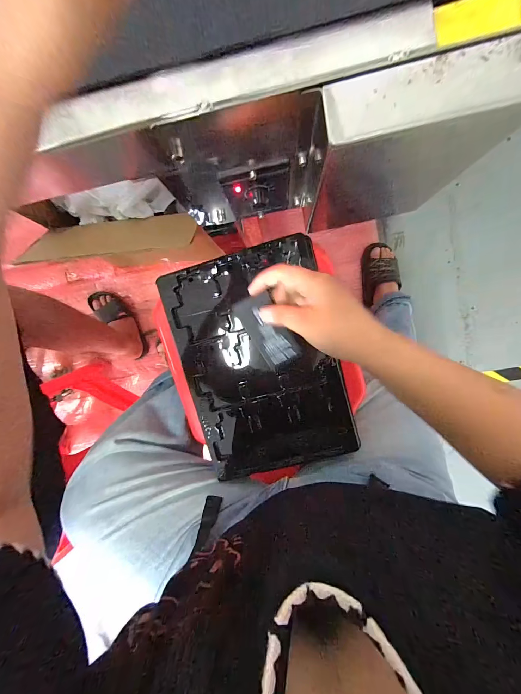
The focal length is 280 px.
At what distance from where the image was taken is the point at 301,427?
42.5 cm

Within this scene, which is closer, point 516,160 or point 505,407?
point 505,407

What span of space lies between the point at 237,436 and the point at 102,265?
0.739 m

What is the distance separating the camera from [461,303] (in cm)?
87.4

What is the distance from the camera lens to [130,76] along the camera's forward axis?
0.139 metres

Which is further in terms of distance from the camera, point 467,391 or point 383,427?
point 383,427

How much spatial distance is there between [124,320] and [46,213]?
33.8 cm

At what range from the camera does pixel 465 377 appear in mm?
238

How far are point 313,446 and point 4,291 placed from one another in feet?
1.304

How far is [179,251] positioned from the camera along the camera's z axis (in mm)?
862

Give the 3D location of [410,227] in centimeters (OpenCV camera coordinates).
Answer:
(46.2, -36.7, 85.6)

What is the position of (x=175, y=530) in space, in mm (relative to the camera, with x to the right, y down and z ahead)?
(-122, 261, 398)

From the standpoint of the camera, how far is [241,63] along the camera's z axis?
15.6cm

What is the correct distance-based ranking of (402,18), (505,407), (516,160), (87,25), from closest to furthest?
(87,25), (402,18), (505,407), (516,160)

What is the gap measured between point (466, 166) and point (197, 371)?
39.24 inches

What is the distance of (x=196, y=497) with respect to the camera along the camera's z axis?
42.8 cm

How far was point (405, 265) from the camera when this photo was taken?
0.902 metres

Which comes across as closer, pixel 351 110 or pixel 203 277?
pixel 351 110

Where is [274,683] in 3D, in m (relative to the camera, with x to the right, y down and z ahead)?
(0.006, 0.143, 0.118)

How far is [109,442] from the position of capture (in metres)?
0.478

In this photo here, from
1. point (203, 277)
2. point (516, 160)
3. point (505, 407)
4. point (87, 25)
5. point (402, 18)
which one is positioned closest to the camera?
point (87, 25)

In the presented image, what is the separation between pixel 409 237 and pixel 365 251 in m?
0.147
